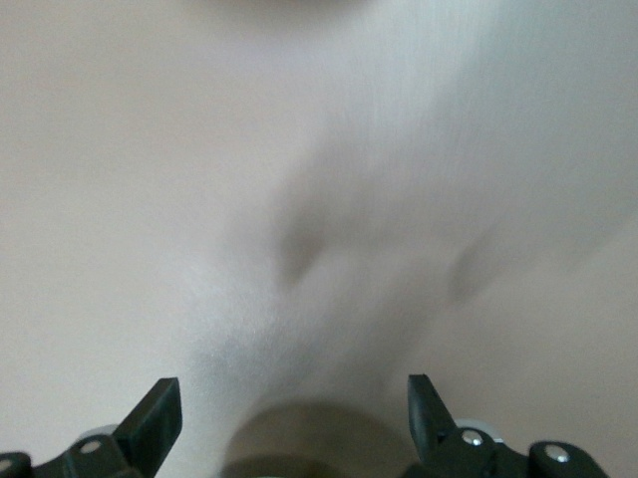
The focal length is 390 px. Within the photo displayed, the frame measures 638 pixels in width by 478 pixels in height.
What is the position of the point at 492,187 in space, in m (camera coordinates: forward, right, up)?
(0.176, 0.078, 0.024)

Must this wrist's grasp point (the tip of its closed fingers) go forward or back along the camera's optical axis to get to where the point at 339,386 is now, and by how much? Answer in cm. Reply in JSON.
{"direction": "forward", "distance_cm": 4.6}

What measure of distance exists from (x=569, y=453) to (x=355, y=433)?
0.140 m

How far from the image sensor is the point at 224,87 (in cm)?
18.3

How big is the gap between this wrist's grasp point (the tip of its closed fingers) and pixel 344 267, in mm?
60

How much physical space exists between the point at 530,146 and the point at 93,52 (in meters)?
0.213

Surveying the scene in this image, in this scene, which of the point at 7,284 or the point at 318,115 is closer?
the point at 318,115

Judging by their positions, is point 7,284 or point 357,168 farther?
point 7,284

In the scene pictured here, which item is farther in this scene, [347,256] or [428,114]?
[347,256]

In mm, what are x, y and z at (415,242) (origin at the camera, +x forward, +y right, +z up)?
(186, 45, -1)

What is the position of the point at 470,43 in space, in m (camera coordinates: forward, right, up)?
(0.164, 0.064, 0.085)

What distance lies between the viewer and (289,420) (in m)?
0.219

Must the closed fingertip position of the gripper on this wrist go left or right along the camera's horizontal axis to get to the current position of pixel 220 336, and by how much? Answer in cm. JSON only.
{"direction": "left", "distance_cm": 4.5}

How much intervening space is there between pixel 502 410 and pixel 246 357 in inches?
5.46

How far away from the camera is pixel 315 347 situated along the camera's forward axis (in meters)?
0.207

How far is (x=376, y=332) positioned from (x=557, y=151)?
0.119 meters

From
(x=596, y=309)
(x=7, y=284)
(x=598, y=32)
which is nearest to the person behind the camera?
(x=598, y=32)

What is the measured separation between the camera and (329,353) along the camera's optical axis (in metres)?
0.206

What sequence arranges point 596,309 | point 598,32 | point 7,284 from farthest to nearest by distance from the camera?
point 7,284
point 596,309
point 598,32

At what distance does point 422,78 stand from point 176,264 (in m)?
0.154

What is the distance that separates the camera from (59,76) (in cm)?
19.4

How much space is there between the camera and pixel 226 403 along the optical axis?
0.223 metres

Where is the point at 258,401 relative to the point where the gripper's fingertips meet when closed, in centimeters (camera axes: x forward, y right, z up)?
(5.6, -2.5, -3.3)

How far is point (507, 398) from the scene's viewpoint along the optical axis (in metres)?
0.197

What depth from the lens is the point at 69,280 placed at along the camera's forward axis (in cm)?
22.0

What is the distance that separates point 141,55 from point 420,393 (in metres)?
0.195

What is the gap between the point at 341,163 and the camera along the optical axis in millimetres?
183
